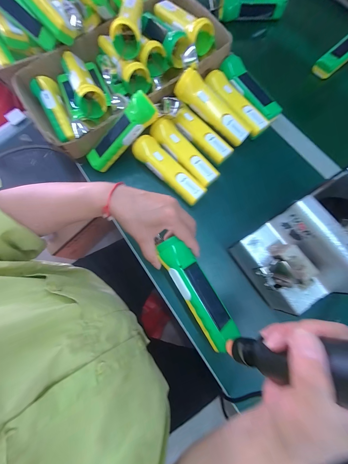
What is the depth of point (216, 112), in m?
0.349
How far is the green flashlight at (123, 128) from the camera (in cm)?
36.5
